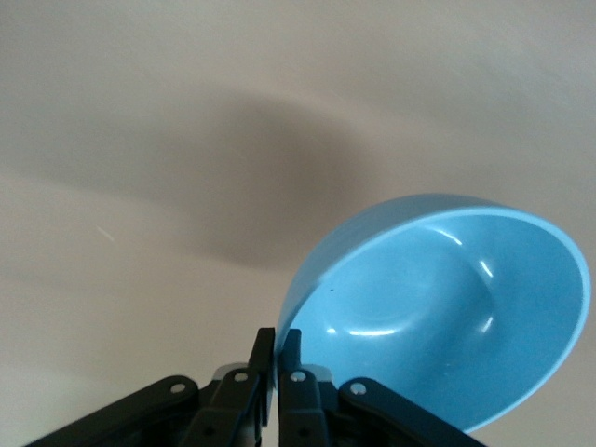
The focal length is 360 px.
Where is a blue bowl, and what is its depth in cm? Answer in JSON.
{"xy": [445, 298], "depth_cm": 18.1}
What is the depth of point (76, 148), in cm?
25.5
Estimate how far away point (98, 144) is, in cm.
25.3
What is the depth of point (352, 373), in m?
0.184
